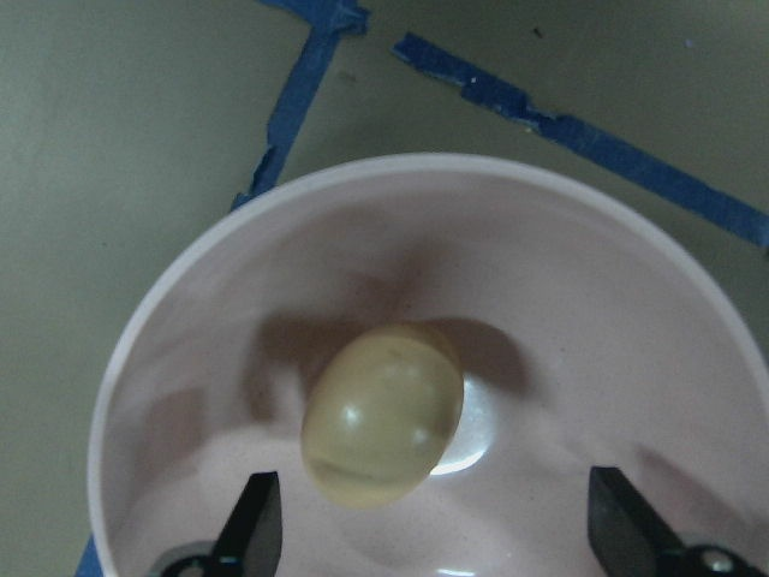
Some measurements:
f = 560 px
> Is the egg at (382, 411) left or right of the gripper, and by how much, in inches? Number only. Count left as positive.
+0.5
